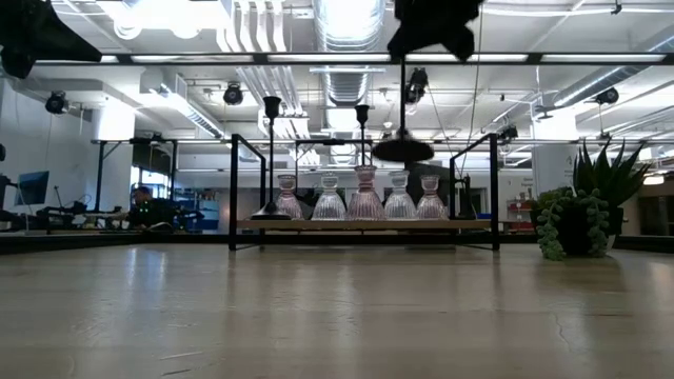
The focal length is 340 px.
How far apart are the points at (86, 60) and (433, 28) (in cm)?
46.7
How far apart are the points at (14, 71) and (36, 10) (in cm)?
11.8
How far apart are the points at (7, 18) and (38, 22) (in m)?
0.049
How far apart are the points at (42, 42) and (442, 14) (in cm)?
48.8
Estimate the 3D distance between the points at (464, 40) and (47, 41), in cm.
53.0
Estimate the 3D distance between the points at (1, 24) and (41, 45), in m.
0.039
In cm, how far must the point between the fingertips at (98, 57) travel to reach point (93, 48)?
1.3
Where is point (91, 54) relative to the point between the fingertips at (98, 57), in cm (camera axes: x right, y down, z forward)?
-0.1, 0.1, -1.3
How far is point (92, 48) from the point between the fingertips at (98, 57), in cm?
1.3
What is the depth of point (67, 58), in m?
0.469
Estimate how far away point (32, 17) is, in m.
0.414
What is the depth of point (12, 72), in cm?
48.4
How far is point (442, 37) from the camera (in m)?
0.403
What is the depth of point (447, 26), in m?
0.401
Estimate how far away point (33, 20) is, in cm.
41.5
